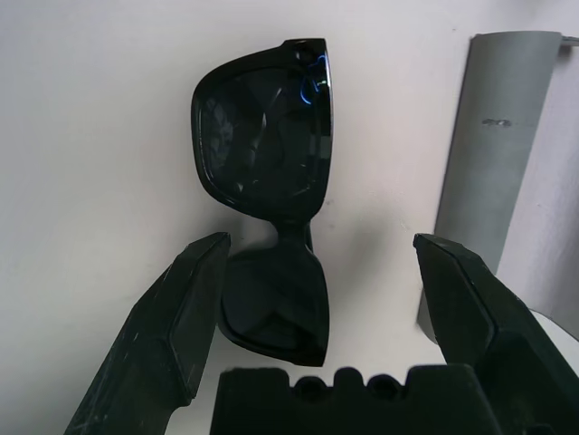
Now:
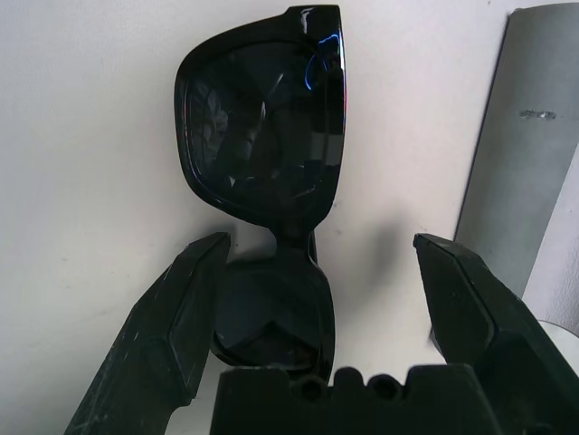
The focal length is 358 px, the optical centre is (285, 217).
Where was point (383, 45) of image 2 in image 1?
[364, 67]
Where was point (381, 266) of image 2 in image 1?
[369, 256]
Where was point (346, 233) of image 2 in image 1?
[337, 227]
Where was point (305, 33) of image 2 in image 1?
[298, 59]
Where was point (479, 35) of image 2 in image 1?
[446, 56]
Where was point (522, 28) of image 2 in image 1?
[481, 50]
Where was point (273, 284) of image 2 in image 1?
[275, 270]
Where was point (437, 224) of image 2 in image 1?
[418, 219]
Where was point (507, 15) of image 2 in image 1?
[470, 39]
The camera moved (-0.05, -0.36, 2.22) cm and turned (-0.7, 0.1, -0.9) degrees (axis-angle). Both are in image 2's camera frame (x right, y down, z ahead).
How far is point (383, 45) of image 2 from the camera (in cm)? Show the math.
Match in image 1: (364, 67)
Lens distortion: small
Corrected for the turn = (364, 67) rotated by (0.7, -0.1, 0.9) degrees = (366, 63)
Disparity in y = 63 − 45 = 18 px
Pixels from centre = 63 − 217 = -154 px
Depth = (focal length × move down − pixels from centre × move ahead) / disparity = (358 × (-0.36) − (-154) × 2.22) / 18 = (-128.88 − (-341.88)) / 18 = 213 / 18 = 11.8 cm
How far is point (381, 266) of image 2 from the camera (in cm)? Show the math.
Match in image 1: (369, 256)
Lens distortion: small
Corrected for the turn = (369, 256) rotated by (0.7, -0.1, 0.9) degrees = (368, 253)
Disparity in x = 368 − 381 = -13 px
Pixels from centre = 368 − 285 = 83 px
Depth = (focal length × move right − pixels from centre × move ahead) / disparity = (358 × (-0.05) − 83 × 2.22) / (-13) = (-17.9 − 184.26) / (-13) = -202.16 / (-13) = 15.6 cm
